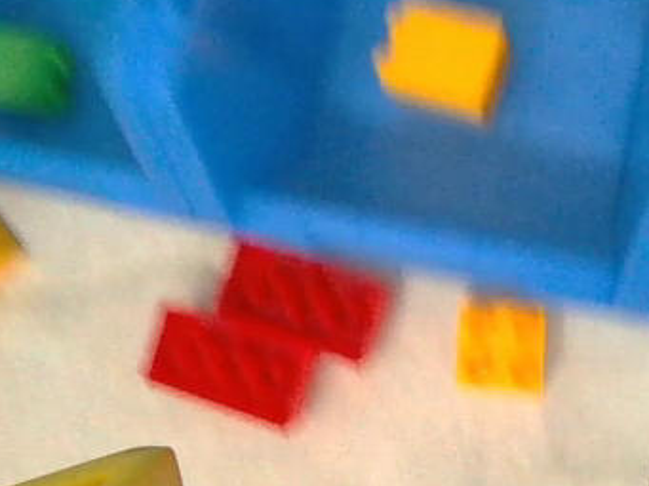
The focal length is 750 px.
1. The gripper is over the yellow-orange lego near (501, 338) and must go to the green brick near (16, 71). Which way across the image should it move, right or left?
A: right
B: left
B
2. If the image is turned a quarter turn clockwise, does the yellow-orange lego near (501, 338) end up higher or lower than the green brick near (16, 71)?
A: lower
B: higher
A
